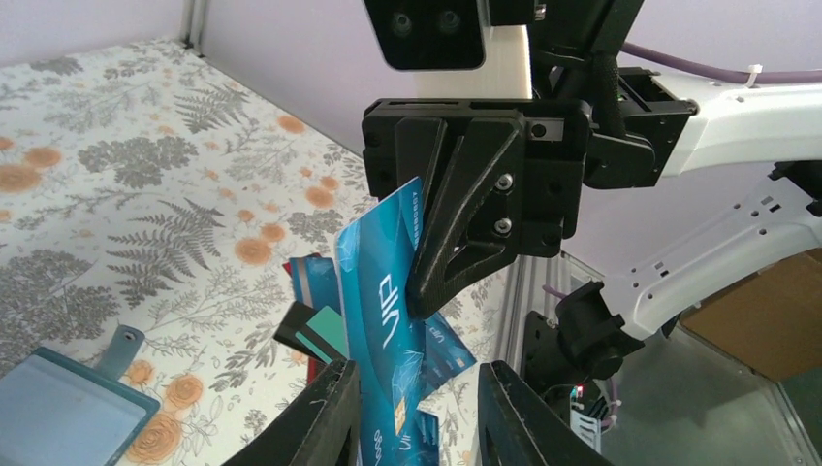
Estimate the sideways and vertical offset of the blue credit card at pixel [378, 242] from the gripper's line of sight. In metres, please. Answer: left: 0.011 metres, then up: 0.021 metres
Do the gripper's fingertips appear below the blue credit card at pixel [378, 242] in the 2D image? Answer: yes
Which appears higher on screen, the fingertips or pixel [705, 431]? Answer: the fingertips
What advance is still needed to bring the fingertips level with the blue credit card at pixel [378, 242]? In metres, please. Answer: roughly 0.029 metres
